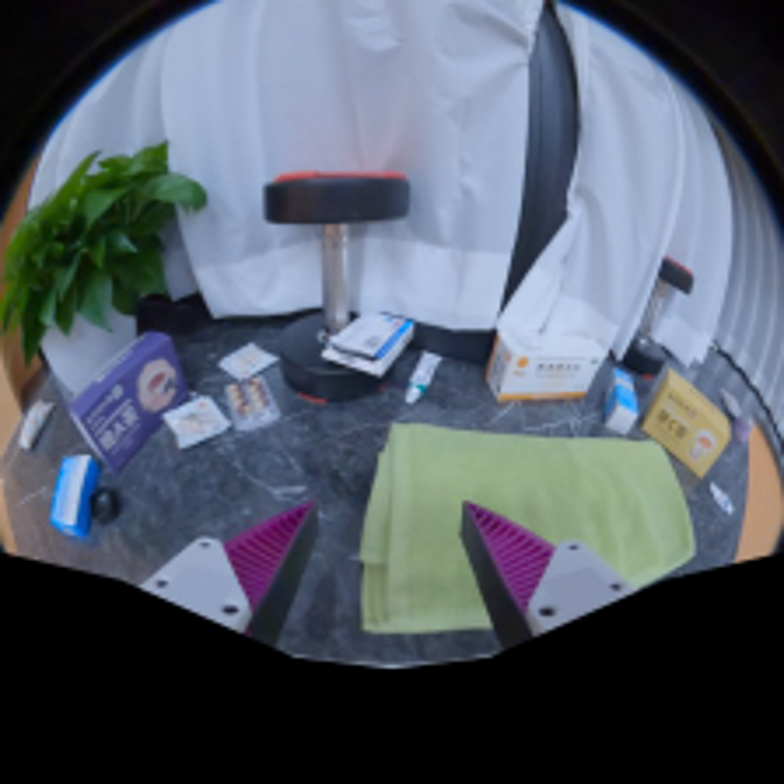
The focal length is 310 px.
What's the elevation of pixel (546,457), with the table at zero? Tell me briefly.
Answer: It's 0.021 metres up.
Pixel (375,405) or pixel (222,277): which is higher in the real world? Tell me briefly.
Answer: Pixel (222,277) is higher.
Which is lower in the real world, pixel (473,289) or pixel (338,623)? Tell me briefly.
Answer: Pixel (338,623) is lower.
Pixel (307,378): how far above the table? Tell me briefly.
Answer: Its height is 0.034 metres.
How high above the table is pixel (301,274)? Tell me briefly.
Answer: It's 0.109 metres up.
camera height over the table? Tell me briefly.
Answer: The camera is at 0.254 metres.
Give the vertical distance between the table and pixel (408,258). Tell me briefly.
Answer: Its height is 0.149 metres.
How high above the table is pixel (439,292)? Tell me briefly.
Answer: It's 0.113 metres up.
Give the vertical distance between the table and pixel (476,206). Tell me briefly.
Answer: It's 0.235 metres up.
